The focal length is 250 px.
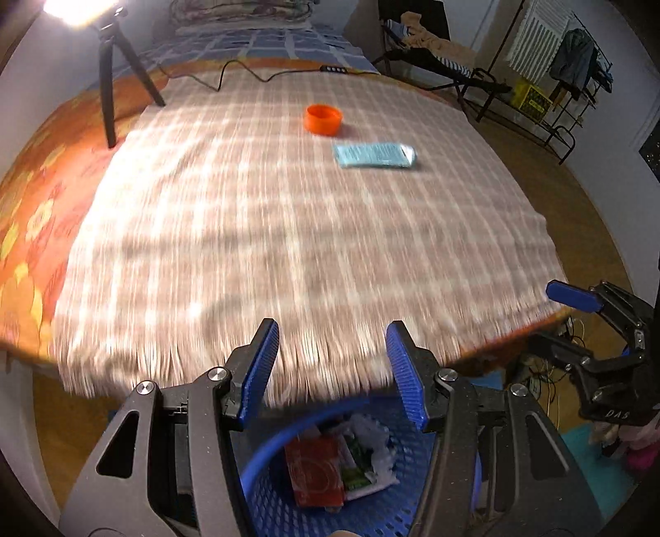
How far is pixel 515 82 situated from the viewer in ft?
4.112

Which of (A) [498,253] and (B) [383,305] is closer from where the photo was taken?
(B) [383,305]

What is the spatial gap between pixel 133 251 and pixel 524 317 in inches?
15.77

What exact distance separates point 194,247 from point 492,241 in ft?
1.037

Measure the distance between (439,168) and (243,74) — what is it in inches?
14.97

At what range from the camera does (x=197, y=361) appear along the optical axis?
14.4 centimetres

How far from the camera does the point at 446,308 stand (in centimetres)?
20.6

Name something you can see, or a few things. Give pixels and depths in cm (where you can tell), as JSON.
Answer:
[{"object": "plaid blanket", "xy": [289, 231], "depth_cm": 20.6}, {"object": "blue basket", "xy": [264, 455], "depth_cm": 16.0}, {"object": "black cable", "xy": [256, 76]}, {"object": "pale blue packet", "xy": [373, 156], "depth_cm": 27.3}, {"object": "orange flowered sheet", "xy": [29, 215]}, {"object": "orange cap", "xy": [324, 119], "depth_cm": 29.6}]

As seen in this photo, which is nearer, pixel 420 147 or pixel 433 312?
pixel 433 312

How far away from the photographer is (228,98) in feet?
0.992

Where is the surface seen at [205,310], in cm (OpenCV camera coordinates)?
(-8.8, 3.5, 16.2)

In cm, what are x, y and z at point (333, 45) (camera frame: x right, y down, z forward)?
(0.8, -78.4, 68.0)

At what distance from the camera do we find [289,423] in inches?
7.21

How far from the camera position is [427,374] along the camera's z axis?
7.7 cm

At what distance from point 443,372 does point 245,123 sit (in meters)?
0.324

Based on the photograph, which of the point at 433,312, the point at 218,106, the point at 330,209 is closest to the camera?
the point at 433,312

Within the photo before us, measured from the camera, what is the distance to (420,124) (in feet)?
1.251

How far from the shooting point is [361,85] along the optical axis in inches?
16.36
